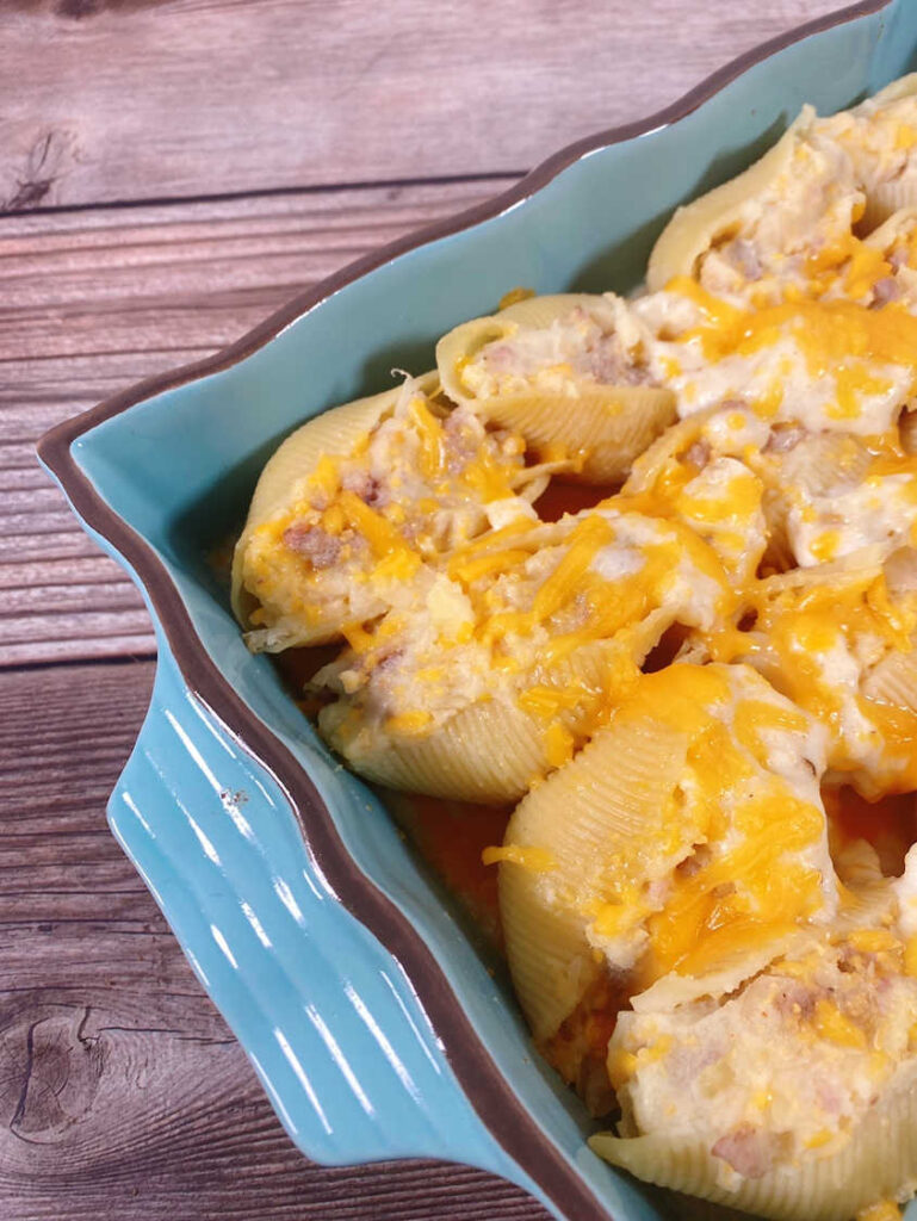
distance between the dish handle @ (285, 952) and the jumbo pasta shell @ (482, 733) (cm): 4.5
depth at the dish handle (cm): 24.9
viewer distance to the jumbo pasta shell @ (482, 733) (cm): 25.9
